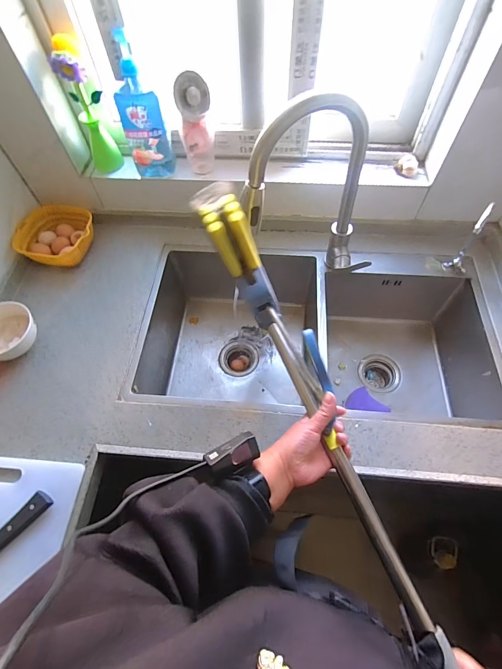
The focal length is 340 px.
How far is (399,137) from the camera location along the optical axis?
79.6 cm

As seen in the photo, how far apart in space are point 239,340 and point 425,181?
593 millimetres

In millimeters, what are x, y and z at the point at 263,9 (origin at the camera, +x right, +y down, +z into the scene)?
(23, -580, 601)

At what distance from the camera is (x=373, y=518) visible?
1.476ft

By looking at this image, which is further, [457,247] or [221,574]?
[457,247]

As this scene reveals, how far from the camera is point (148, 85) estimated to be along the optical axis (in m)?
0.684

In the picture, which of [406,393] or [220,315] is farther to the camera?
[220,315]

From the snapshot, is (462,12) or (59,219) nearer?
(462,12)

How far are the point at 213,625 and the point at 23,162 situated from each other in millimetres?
975

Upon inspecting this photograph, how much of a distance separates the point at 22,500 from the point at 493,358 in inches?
36.22

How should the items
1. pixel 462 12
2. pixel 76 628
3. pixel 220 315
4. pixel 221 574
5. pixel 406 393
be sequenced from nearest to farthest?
1. pixel 76 628
2. pixel 221 574
3. pixel 462 12
4. pixel 406 393
5. pixel 220 315

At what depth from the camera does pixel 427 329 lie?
93.1cm

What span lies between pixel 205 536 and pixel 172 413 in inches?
12.71

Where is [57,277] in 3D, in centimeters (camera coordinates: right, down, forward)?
(-46.6, -13.6, 81.0)

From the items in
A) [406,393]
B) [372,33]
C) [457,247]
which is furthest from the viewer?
[406,393]

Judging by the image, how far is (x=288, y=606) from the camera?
0.728 feet

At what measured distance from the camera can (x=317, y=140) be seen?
77.3 cm

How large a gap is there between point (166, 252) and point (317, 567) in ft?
3.213

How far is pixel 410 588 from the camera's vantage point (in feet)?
1.358

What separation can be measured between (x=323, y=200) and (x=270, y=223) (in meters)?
0.139

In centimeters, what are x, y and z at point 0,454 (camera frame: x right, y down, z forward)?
(-46.2, 22.1, 62.0)

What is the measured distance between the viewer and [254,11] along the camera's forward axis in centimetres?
60.9

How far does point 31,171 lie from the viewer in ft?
2.647
